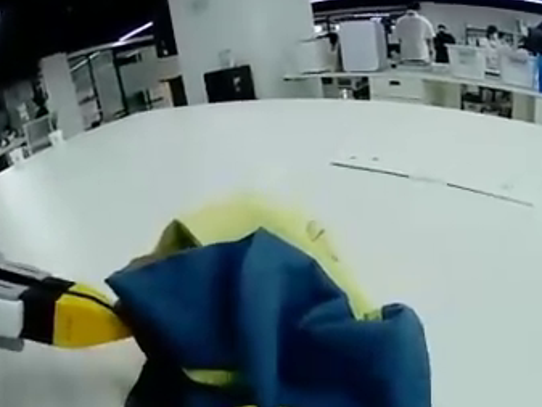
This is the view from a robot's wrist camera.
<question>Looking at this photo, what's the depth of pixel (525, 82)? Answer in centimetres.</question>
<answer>165.7 cm</answer>
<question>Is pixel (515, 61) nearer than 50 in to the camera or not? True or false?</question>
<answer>False</answer>
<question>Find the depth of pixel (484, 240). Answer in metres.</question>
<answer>0.277 m</answer>
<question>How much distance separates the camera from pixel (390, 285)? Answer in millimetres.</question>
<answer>242 mm</answer>
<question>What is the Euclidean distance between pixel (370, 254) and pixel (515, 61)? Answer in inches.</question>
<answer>89.1 in</answer>
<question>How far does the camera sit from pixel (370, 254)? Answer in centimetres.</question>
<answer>28.1 cm</answer>
